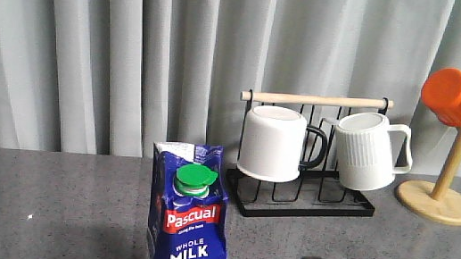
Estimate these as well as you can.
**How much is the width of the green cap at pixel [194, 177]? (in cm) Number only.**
3.0

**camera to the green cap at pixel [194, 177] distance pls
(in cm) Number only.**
37.0

